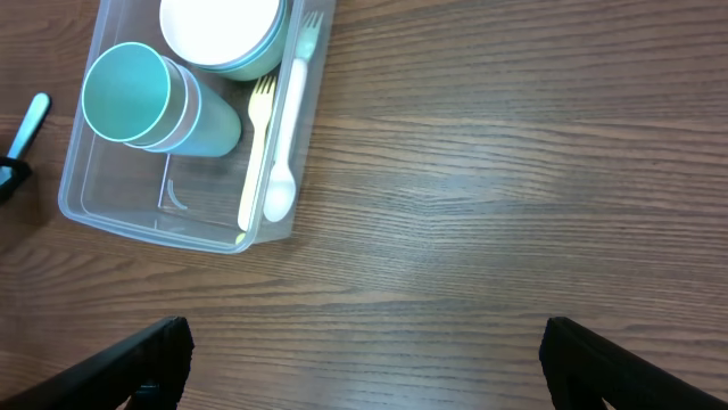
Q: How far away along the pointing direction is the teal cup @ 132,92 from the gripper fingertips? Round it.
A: 24cm.
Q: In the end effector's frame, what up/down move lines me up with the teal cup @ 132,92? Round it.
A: Up by 3cm.
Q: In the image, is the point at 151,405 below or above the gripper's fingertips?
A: Below.
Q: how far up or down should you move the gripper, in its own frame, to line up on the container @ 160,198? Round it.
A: Down by 9cm.
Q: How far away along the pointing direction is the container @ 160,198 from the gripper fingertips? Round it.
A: 29cm.
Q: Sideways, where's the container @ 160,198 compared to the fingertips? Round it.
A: Left by 22cm.
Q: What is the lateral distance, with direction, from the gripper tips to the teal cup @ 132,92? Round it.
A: Left by 19cm.
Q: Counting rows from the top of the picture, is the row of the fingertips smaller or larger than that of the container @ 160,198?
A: Larger.
